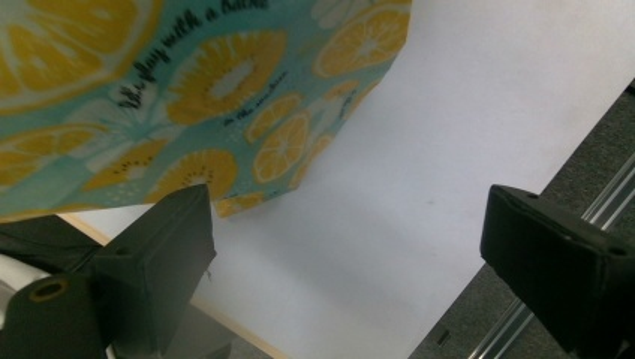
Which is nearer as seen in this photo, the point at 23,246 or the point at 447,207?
the point at 447,207

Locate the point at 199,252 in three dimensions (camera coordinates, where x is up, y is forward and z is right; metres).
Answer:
(-0.020, 0.088, -0.032)

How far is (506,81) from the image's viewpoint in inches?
11.02

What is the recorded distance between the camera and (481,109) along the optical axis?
11.20 inches

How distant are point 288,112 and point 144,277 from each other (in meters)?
0.113

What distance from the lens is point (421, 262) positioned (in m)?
0.306

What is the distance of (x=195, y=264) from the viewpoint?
3.35 inches

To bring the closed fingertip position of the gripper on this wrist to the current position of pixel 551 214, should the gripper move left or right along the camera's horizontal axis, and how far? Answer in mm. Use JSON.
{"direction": "right", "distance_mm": 46}

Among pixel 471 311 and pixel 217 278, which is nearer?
pixel 217 278

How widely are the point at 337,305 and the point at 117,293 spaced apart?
11.03 inches

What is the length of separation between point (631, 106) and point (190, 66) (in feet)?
4.075

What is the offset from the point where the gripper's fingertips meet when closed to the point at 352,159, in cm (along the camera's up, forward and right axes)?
(2.5, 18.5, 2.4)

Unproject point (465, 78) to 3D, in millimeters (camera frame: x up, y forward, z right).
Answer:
(87, 281, 128)

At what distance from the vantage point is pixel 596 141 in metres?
0.931

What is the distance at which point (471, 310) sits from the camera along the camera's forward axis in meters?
1.037

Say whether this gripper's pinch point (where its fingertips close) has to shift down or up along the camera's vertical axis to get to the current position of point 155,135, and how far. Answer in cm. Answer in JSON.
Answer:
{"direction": "up", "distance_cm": 2.1}

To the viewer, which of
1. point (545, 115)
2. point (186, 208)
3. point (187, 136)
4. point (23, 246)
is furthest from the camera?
point (23, 246)

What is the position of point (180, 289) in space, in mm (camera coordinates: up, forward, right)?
(-26, 76, -32)

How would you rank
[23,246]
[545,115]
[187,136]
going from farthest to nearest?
[23,246] → [545,115] → [187,136]

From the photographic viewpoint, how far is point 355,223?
30.5cm

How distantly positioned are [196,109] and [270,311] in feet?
0.863

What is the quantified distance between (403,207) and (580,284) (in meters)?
0.238

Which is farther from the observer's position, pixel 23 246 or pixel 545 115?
pixel 23 246

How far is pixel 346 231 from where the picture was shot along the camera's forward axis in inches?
12.05

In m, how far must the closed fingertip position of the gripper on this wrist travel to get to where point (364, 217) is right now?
0.197

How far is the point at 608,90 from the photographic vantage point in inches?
10.87

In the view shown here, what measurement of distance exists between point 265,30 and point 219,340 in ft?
1.487
